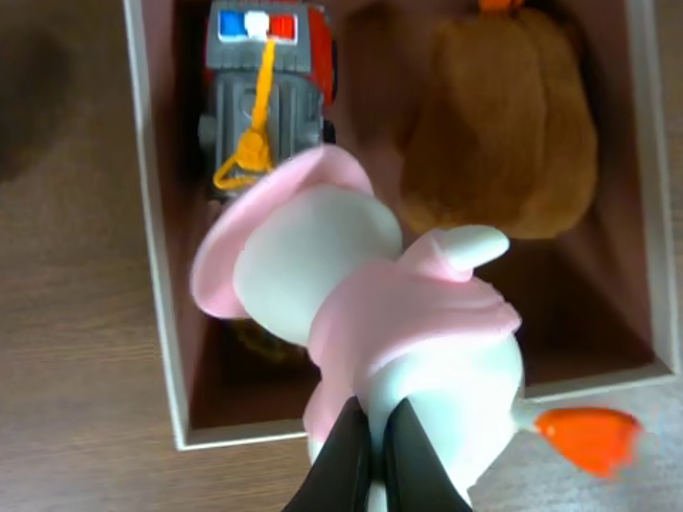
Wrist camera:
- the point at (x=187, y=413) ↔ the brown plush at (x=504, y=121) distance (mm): 167
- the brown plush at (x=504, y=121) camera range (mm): 185
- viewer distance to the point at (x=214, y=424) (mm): 177
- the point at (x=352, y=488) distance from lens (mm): 60
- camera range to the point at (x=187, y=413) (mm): 172
